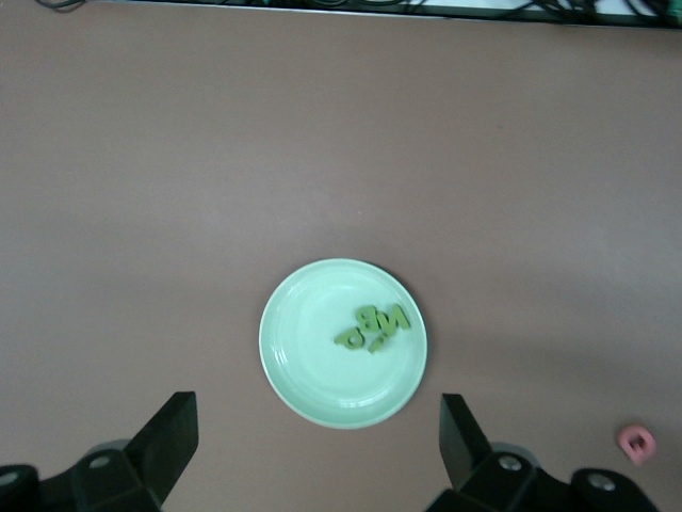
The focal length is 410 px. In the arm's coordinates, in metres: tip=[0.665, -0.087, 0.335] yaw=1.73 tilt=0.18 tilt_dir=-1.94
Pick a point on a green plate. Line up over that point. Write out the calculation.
Green plate: pixel (333, 386)
Going straight down, the gripper lands at: (380, 313)
Error right in the image ≈ -0.061 m
Error up in the image ≈ -0.090 m
Image right, in the arm's axes = (cos(yaw), sin(yaw)) = (cos(1.73), sin(1.73)) = (-0.159, 0.987)
Image up, in the arm's axes = (-sin(yaw), cos(yaw)) = (-0.987, -0.159)
Move = error right × image right + error up × image up = -0.061 × (-0.159, 0.987) + (-0.090) × (-0.987, -0.159) = (0.099, -0.046) m
Target = tip + move = (0.665, -0.087) + (0.099, -0.046) = (0.764, -0.133) m
Distance to move = √(0.099² + (-0.046)²) = 0.109 m
Lined up before the move (within 0.02 m)? 0.109 ≥ 0.02, so no
